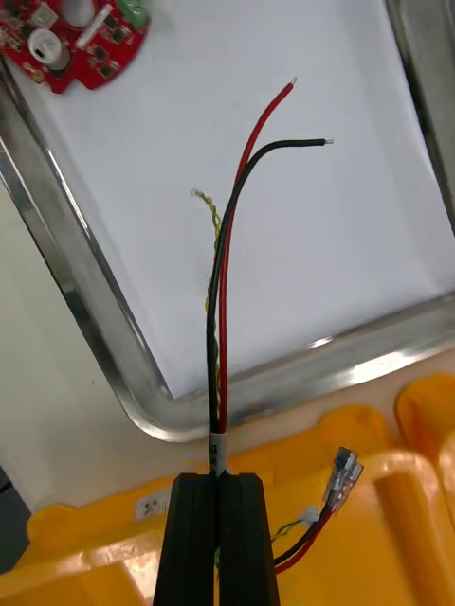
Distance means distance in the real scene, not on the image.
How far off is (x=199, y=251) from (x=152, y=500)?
0.599 ft

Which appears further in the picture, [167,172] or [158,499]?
[158,499]

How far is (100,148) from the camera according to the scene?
0.228 metres

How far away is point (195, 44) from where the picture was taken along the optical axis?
0.700 ft

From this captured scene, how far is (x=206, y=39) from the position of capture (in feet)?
0.698

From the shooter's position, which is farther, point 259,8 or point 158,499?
point 158,499

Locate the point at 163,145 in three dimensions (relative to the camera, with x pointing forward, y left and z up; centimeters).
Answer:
(22.7, 3.4, 9.6)

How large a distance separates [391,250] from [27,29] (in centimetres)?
25.0

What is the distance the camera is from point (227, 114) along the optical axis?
0.222 m

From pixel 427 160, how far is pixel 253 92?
113mm

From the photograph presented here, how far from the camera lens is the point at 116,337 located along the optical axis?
9.41 inches

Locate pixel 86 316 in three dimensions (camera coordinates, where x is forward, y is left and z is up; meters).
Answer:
(0.228, 0.081, -0.009)

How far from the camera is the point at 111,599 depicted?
1.041 ft

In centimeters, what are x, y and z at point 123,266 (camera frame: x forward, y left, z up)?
(24.7, 6.3, 2.4)

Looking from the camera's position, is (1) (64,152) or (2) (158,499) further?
(2) (158,499)

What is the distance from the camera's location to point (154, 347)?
0.852 feet

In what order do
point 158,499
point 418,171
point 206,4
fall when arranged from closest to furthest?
1. point 206,4
2. point 418,171
3. point 158,499

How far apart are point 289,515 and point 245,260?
155mm

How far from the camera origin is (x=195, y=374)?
264 millimetres

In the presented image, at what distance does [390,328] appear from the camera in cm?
24.7

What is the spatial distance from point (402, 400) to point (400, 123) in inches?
7.26

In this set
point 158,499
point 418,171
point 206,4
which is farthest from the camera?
point 158,499

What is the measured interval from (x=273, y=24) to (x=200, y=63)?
1.83 inches
